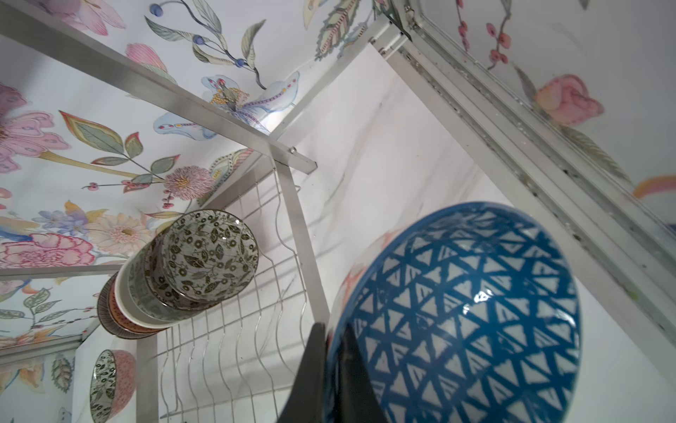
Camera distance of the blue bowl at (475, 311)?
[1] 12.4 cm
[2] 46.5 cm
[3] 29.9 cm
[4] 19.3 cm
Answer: 1
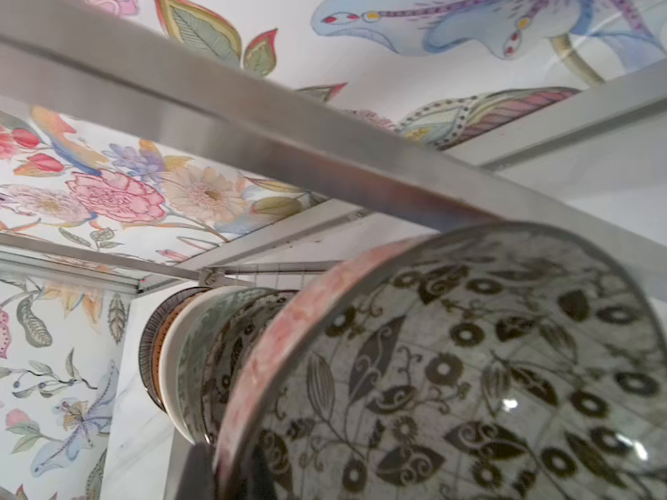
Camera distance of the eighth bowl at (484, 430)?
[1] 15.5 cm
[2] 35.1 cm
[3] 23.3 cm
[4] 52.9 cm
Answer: 1
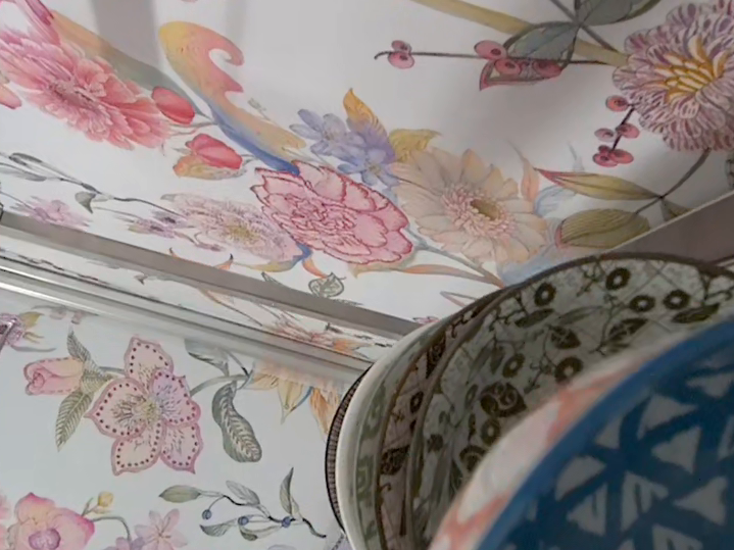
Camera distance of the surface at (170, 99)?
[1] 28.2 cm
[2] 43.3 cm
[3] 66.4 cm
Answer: 2
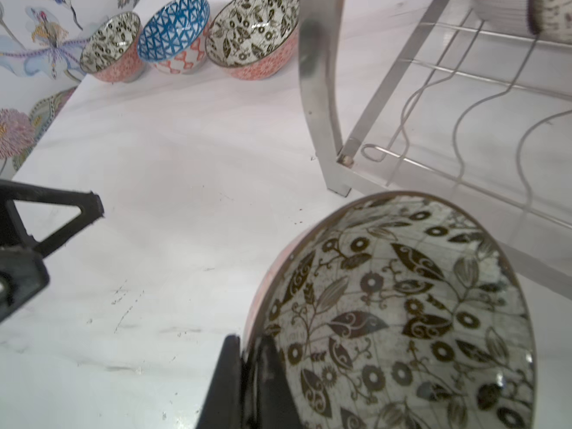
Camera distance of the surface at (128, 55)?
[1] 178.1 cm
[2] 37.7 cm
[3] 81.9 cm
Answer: 2
